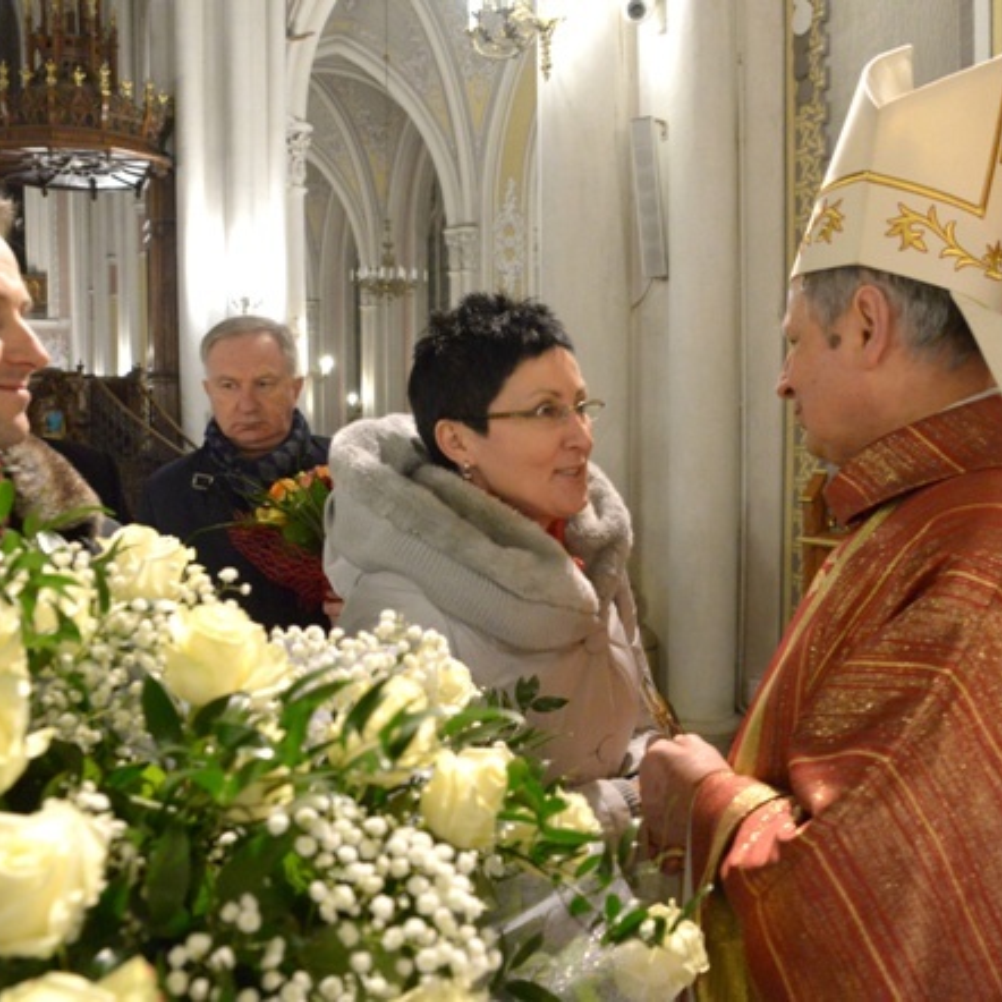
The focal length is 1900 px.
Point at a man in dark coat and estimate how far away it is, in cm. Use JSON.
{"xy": [243, 470], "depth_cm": 344.1}
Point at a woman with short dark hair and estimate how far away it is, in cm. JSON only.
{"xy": [504, 536], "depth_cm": 234.6}
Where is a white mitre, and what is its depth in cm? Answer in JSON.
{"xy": [964, 243], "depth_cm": 211.0}
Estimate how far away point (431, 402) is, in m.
2.471
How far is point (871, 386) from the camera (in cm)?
210.3
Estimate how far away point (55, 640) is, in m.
1.442
